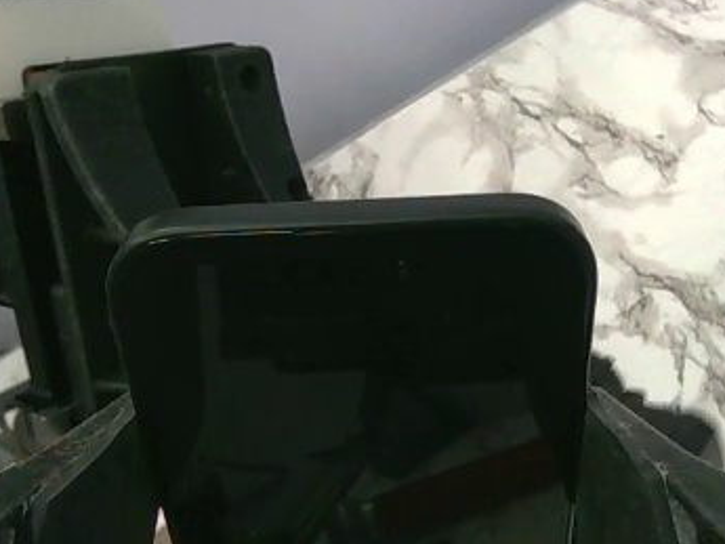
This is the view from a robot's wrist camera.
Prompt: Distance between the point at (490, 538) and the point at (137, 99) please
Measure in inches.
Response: 5.5 inches

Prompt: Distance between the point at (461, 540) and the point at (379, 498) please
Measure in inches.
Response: 0.7 inches

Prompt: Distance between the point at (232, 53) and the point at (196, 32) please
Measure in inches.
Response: 13.8 inches

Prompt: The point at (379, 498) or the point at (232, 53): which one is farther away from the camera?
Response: The point at (232, 53)

